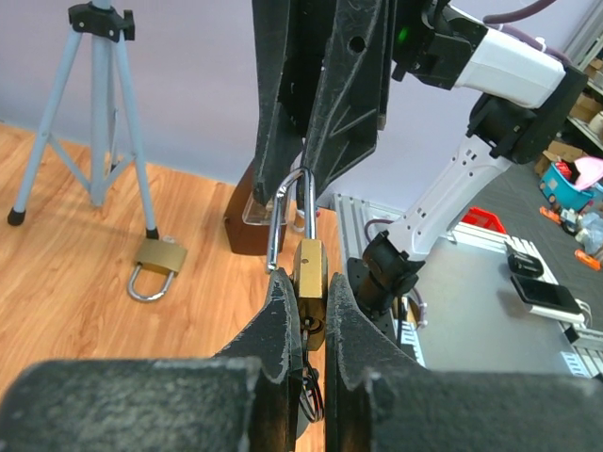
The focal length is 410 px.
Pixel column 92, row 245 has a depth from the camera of 628 mm.
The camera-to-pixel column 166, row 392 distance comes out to 33 mm.
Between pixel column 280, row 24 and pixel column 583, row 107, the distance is 5245 mm.
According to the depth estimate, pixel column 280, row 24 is 198 mm from the camera.
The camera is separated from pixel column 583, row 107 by 4271 mm.
